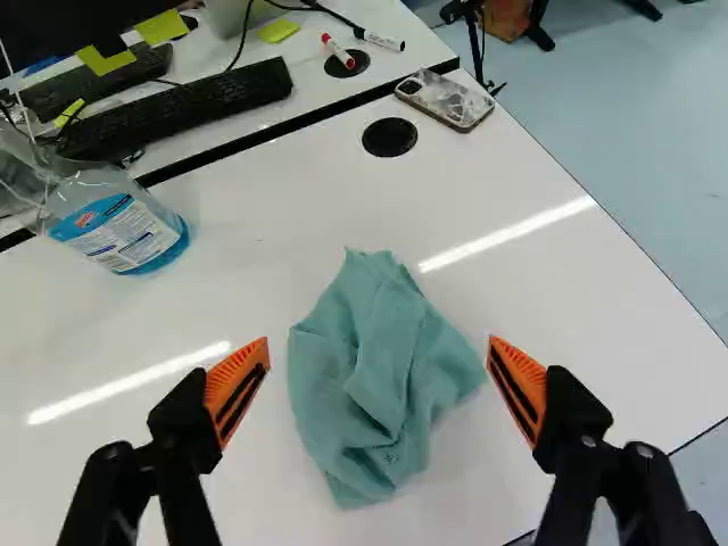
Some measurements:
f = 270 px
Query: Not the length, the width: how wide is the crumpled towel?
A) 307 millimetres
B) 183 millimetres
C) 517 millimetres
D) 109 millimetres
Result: B
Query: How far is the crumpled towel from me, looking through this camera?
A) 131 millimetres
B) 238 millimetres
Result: B
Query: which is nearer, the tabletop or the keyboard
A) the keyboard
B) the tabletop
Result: B
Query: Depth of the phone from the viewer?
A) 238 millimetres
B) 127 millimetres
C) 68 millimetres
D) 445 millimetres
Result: D
